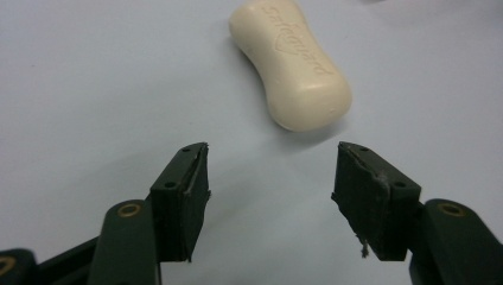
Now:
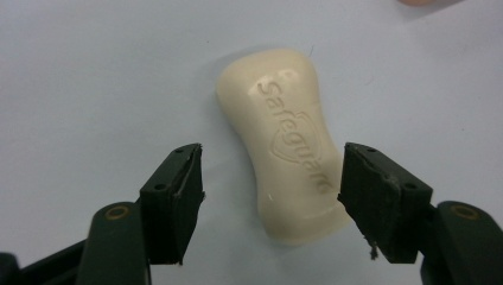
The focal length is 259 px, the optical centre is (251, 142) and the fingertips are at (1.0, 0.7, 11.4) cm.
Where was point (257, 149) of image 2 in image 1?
[264, 51]
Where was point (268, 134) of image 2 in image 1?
[272, 38]
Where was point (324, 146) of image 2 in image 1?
[316, 47]
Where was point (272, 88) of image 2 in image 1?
[272, 11]
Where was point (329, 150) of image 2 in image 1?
[320, 51]
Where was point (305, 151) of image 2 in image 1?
[302, 47]
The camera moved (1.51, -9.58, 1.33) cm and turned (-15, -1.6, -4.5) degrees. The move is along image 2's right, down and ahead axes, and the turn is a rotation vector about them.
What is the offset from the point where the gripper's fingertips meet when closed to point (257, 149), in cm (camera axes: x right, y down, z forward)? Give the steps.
In image 1: (264, 51)
Lens distortion: small
With the camera's turn undone = (264, 51) rotated by (15, 1.6, 4.5) degrees = (285, -33)
Disparity in y = -33 - 149 = -182 px
Pixels from centre = -33 - 142 = -175 px
Depth = (focal length * move down - pixels from centre * move ahead) / disparity = (259 * (-9.58) - (-175) * 1.33) / (-182) = (-2481.22 - (-232.75)) / (-182) = -2248.47 / (-182) = 12.4 cm
Right of the camera = (x - centre x) * depth / focal length = (257 - 251) * 12.4 / 259 = 0.3 cm
Down from the camera = (y - centre y) * depth / focal length = (149 - 142) * 12.4 / 259 = 0.3 cm
Offset = (right, down, depth) - fingertips = (0.3, 0.3, 12.4) - (1.0, 0.7, 11.4) = (-0.7, -0.4, 1.0) cm
If I closed now, would that point be between the fingertips? maybe
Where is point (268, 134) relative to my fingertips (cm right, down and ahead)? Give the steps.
In image 1: (272, 38)
Lens distortion: small
With the camera's turn undone = (272, 38) rotated by (15, 1.6, 4.5) degrees = (296, -50)
Disparity in y = -50 - 134 = -184 px
Pixels from centre = -50 - 142 = -192 px
Depth = (focal length * move down - pixels from centre * move ahead) / disparity = (259 * (-9.58) - (-192) * 1.33) / (-184) = (-2481.22 - (-255.36)) / (-184) = -2225.86 / (-184) = 12.1 cm
Right of the camera = (x - centre x) * depth / focal length = (268 - 251) * 12.1 / 259 = 0.8 cm
Down from the camera = (y - centre y) * depth / focal length = (134 - 142) * 12.1 / 259 = -0.4 cm
Offset = (right, down, depth) - fingertips = (0.8, -0.4, 12.1) - (1.0, 0.7, 11.4) = (-0.2, -1.1, 0.7) cm
If I closed now, would that point be between the fingertips? maybe
